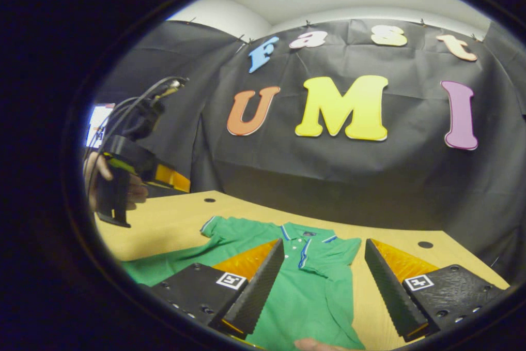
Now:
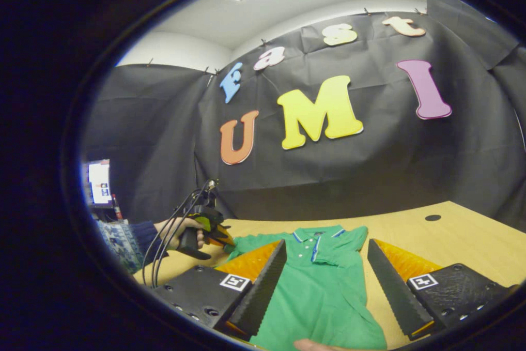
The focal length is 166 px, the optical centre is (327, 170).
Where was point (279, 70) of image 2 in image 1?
[315, 54]
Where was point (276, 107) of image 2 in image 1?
[301, 90]
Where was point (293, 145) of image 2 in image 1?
[307, 133]
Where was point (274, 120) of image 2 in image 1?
[295, 101]
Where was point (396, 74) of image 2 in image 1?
[436, 92]
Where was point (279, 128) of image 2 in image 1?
[298, 111]
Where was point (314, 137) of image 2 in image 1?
[332, 132]
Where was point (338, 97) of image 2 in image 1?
[369, 97]
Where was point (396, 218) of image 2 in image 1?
[388, 235]
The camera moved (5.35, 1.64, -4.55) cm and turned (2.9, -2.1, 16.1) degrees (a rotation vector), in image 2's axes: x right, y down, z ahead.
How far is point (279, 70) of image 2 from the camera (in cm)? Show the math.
In image 1: (315, 54)
Lens distortion: too large to triangulate
Estimated depth ≈ 75.2 cm
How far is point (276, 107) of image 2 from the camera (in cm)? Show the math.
In image 1: (301, 90)
Lens distortion: too large to triangulate
Estimated depth ≈ 73.7 cm
